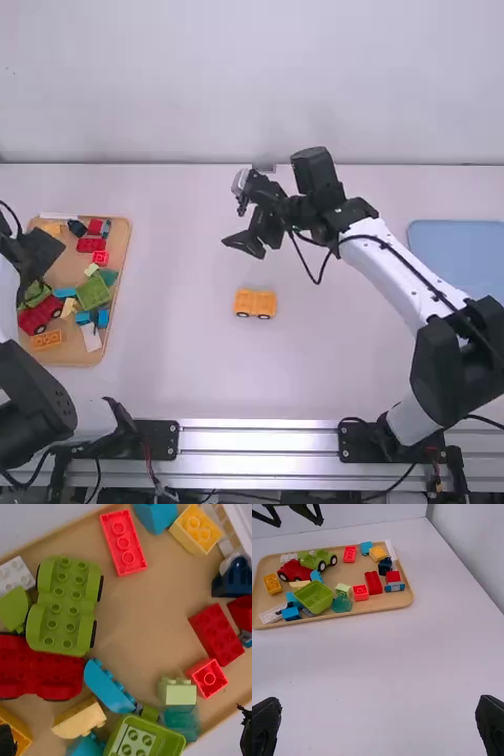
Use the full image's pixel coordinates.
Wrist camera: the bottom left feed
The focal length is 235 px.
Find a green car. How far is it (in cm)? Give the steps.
Location: (62, 606)
Edge pixels: (37, 601), (93, 611)
Size in the image = sqrt((93 - 37)^2 + (611 - 601)^2) = 57 px
Actual size ≈ 5.0 cm
Distance = focal length * actual size / size in the image = 235 * 5.0 / 57 = 20.6 cm
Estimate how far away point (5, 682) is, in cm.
20.8
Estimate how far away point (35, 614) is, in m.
0.200
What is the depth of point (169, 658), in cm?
26.3
